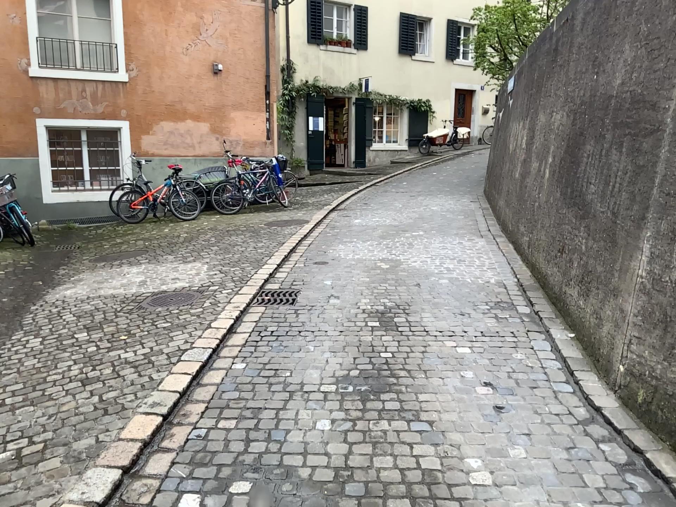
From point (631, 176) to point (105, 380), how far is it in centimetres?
327

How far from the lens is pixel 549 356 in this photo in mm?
3564

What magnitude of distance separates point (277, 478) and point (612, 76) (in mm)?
3290

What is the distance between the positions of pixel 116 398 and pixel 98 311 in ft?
6.43

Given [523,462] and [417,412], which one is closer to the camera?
[523,462]

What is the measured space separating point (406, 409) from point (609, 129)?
2275mm

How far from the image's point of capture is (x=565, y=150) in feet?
15.7

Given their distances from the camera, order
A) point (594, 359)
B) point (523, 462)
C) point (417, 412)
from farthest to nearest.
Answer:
1. point (594, 359)
2. point (417, 412)
3. point (523, 462)

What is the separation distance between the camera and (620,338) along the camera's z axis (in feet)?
10.1

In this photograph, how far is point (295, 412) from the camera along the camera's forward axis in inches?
117

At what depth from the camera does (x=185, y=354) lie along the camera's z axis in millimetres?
3691

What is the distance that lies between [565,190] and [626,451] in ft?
8.42

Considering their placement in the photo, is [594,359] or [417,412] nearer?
[417,412]

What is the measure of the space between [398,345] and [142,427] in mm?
1748

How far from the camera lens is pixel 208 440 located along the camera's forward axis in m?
2.71

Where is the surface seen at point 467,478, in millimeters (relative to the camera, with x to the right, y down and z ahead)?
(577, 958, 2400)

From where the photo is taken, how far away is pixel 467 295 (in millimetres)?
4855

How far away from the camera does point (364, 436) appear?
2725mm

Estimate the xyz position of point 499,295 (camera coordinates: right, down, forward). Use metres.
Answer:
(1.44, 0.36, 4.84)

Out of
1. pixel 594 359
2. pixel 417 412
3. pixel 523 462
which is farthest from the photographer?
pixel 594 359

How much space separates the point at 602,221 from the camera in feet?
11.8

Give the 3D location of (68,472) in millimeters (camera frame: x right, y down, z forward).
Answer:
(-1130, 938, 2408)
